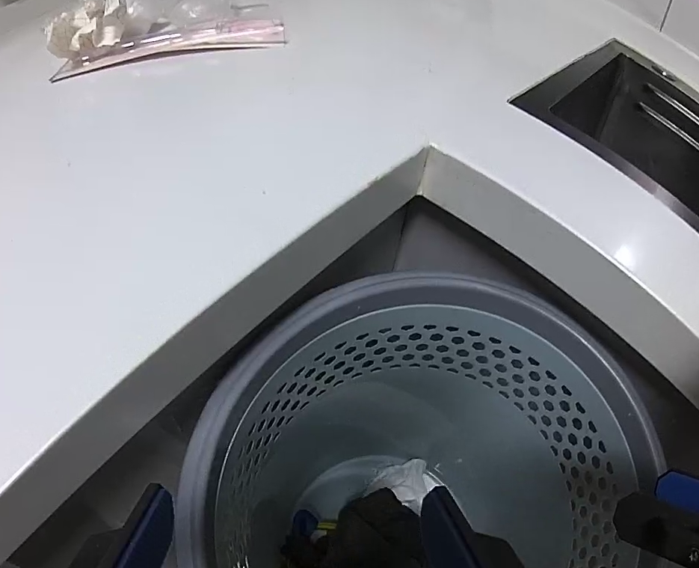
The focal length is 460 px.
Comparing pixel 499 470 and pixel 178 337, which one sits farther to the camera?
pixel 499 470

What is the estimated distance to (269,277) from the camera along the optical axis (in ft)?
0.596

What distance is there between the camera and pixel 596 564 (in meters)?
0.217

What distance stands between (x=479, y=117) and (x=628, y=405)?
19.0 cm

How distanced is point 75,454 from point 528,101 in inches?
13.26

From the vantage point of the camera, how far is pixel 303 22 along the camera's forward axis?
13.80 inches

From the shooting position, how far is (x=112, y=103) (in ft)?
0.826

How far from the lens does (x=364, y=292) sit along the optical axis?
24.5cm

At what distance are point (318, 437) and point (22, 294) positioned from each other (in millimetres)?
253

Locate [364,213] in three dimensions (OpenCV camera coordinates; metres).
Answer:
(0.007, -0.034, 0.220)

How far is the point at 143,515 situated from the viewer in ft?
0.290

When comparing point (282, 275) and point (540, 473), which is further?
point (540, 473)

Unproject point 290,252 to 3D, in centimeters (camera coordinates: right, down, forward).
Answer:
(-2.4, -1.3, 18.5)

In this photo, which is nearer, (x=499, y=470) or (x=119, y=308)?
(x=119, y=308)

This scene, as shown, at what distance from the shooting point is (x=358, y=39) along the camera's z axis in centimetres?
33.1

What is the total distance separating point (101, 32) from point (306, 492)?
44.1cm

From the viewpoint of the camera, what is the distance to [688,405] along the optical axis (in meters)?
0.204
